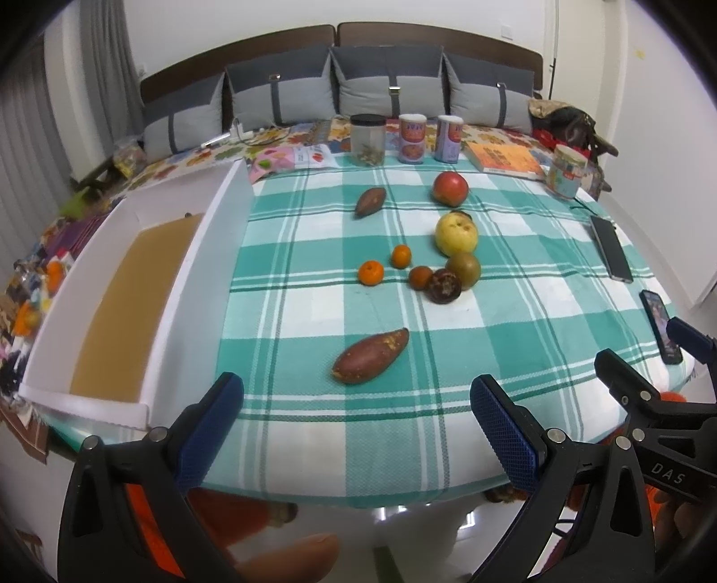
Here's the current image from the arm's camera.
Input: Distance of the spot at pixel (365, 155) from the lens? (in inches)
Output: about 23.3 in
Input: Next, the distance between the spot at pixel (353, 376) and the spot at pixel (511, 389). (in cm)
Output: about 17.2 cm
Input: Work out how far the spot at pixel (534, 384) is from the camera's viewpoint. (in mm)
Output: about 251 mm
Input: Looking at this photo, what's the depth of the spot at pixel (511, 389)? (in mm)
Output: about 251 mm
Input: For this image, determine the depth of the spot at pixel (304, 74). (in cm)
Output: about 102.4 cm
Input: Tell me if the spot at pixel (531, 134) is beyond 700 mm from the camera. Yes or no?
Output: yes
